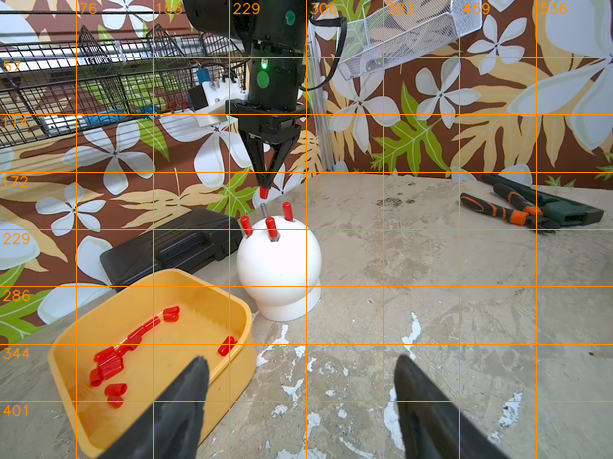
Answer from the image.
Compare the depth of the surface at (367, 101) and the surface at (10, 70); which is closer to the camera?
the surface at (10, 70)
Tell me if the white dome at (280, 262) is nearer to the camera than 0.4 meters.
yes
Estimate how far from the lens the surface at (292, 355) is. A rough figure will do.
0.30 meters
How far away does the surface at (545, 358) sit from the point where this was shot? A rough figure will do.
0.25 meters
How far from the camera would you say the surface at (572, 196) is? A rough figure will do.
0.46 meters
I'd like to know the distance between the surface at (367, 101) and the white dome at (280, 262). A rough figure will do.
0.64 meters
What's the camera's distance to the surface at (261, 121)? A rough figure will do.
0.27 meters
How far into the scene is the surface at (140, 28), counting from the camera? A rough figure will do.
0.50 meters
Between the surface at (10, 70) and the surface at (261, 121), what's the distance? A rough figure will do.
0.44 meters
